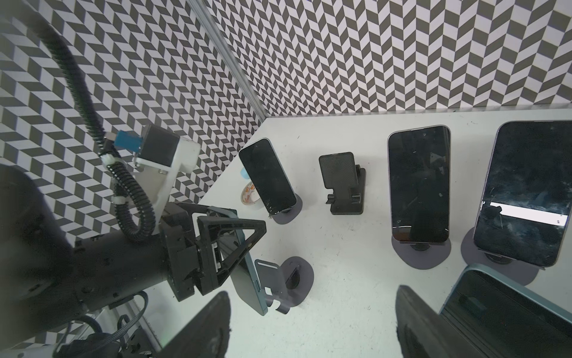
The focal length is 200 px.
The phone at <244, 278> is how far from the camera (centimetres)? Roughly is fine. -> 25 centimetres
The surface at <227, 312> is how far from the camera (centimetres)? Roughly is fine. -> 8 centimetres
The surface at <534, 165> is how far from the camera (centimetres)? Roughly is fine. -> 21 centimetres
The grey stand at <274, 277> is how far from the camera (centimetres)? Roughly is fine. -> 30 centimetres
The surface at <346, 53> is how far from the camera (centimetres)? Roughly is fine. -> 50 centimetres
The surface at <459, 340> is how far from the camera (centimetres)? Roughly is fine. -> 6 centimetres
